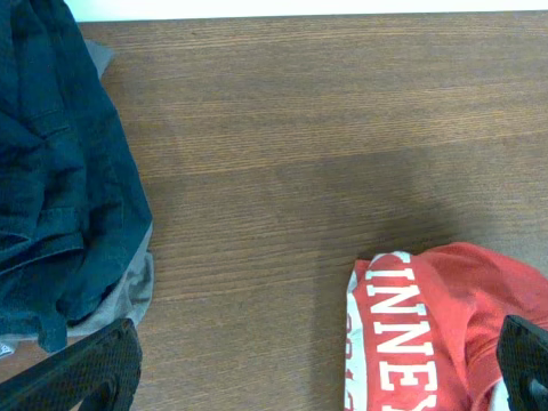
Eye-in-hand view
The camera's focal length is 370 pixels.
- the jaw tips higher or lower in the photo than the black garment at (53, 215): Lower
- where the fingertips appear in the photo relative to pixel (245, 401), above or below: Above
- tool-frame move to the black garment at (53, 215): Left by 0.17 meters, down by 0.03 meters, forward by 0.13 meters
